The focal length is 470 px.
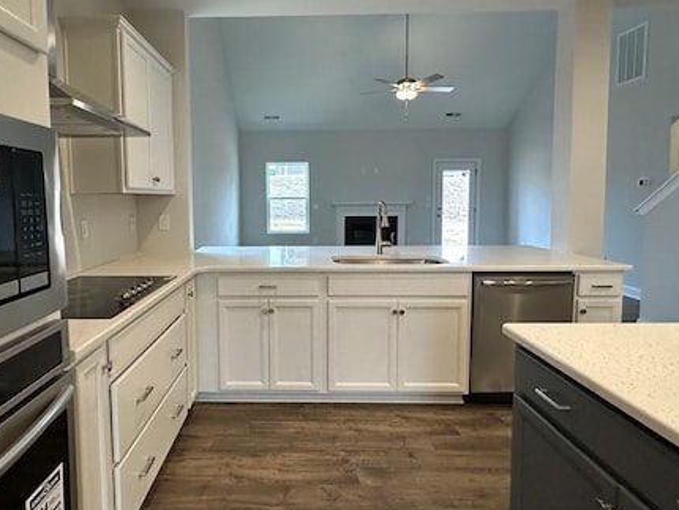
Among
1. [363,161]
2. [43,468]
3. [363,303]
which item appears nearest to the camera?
[43,468]

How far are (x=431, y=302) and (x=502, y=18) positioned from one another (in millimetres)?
5493

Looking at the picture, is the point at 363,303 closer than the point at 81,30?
No

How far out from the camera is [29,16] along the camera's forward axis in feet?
3.25

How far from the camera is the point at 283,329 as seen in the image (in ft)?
9.52

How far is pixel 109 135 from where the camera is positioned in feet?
6.77

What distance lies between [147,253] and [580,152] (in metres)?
3.12

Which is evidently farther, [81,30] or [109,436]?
[81,30]

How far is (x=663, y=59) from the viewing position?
5835 mm

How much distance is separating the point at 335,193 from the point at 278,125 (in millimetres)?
1761

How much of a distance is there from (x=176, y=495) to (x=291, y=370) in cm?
103

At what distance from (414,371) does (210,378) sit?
1.26m

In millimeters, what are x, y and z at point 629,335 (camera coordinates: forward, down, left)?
(1536, 233, -849)

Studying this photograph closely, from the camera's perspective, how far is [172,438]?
7.48 feet

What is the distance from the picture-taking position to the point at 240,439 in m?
2.55

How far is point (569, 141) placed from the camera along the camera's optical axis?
348cm

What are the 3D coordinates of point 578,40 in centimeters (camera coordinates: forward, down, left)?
(337, -148, -162)

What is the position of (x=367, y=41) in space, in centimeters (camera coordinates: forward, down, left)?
(690, -317, -39)

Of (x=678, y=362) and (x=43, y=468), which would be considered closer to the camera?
(x=43, y=468)

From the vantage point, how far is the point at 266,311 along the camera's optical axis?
2.87 m

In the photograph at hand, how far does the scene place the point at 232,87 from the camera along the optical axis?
7659mm

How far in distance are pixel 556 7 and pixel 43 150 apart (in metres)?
3.60

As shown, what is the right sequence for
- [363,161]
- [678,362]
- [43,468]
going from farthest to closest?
[363,161] > [678,362] > [43,468]
